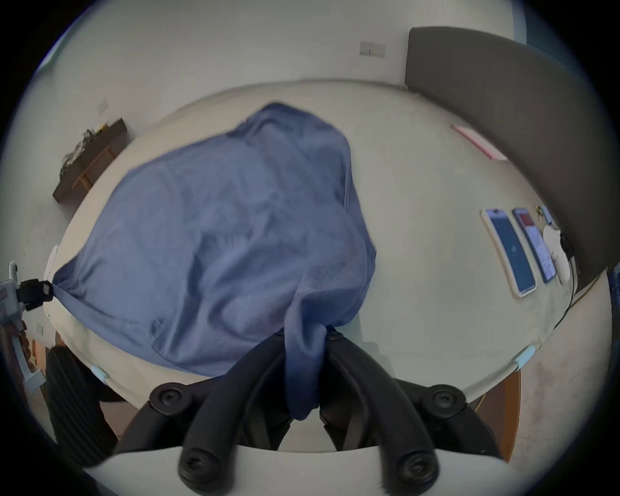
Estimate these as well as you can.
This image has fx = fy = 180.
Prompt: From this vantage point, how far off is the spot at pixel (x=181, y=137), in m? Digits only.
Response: 0.455

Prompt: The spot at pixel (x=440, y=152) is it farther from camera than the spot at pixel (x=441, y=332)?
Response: yes

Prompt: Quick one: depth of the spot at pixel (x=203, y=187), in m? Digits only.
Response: 0.264

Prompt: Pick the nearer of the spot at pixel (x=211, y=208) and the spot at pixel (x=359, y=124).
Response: spot at pixel (x=211, y=208)

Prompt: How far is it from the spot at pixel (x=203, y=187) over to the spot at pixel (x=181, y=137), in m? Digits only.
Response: 0.433

